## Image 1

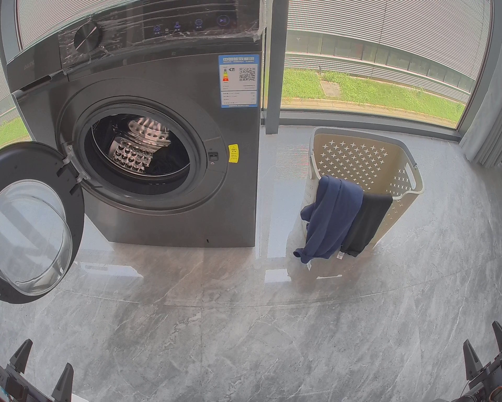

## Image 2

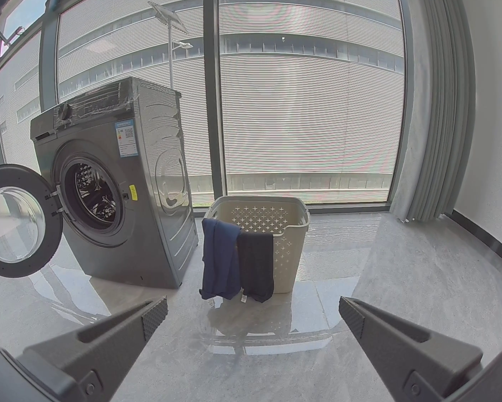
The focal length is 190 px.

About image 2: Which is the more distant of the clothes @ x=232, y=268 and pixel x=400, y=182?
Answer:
Pixel x=400, y=182.
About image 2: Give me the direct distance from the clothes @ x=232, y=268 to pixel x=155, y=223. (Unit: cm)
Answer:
I get 31.5 centimetres.
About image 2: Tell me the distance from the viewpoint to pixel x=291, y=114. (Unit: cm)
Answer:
Somewhere near 118.3 centimetres.
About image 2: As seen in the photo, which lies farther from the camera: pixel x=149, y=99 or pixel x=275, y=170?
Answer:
My answer is pixel x=275, y=170.
